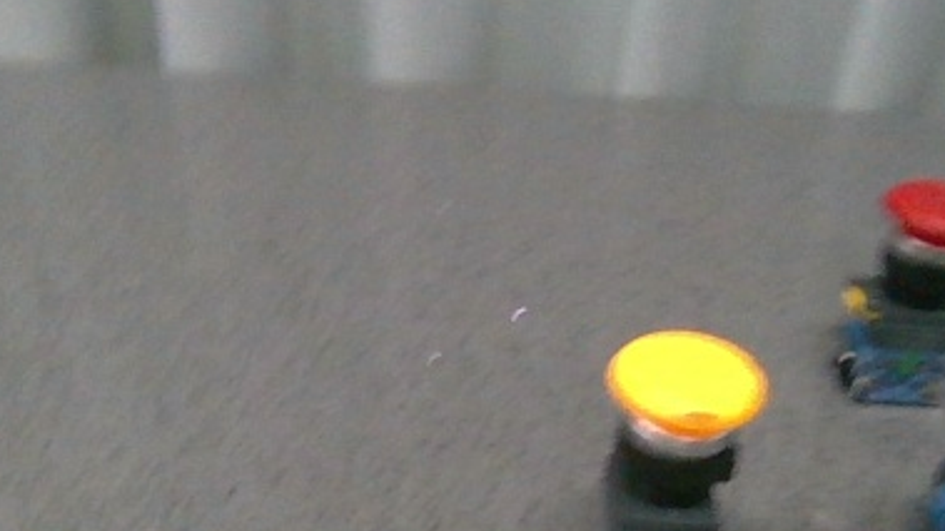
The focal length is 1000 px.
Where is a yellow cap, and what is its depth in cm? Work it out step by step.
Position in the image: (689, 385)
Edges: (617, 352), (757, 412)
Size in the image = √((757 - 617)² + (412 - 352)²) = 152 px
Physical size ≈ 3.8 cm
Depth = focal length × physical size / size in the image = 1000 × 3.8 / 152 = 25.0 cm
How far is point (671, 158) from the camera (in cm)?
56.0
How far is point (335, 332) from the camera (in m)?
0.398
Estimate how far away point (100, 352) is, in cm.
38.4
